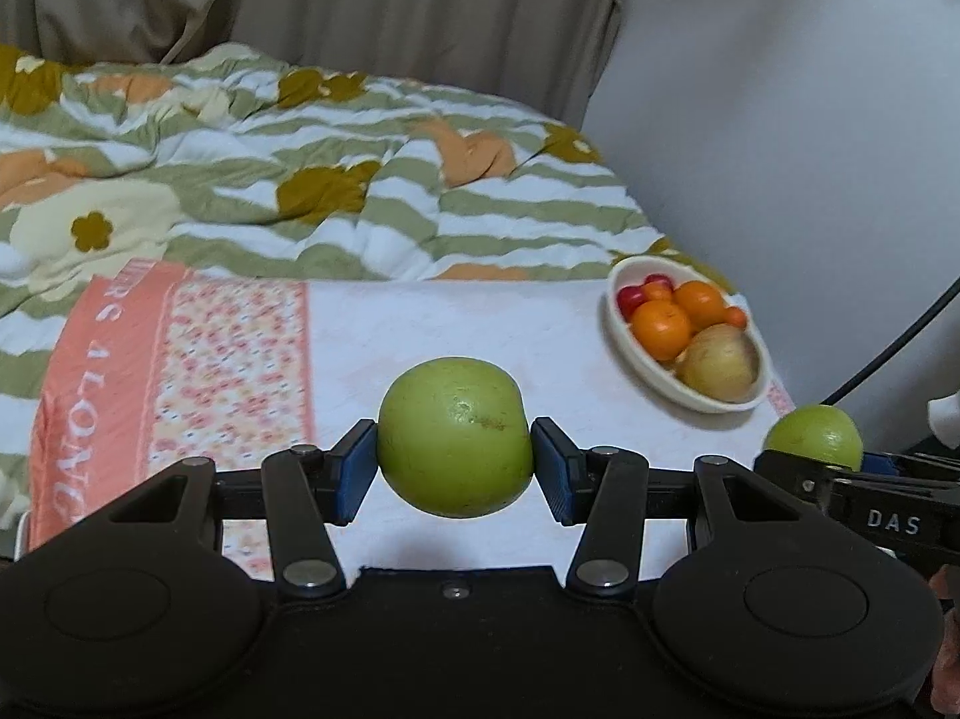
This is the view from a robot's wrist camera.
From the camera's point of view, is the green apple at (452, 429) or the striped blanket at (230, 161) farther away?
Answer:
striped blanket
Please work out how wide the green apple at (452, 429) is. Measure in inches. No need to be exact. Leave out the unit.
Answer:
2
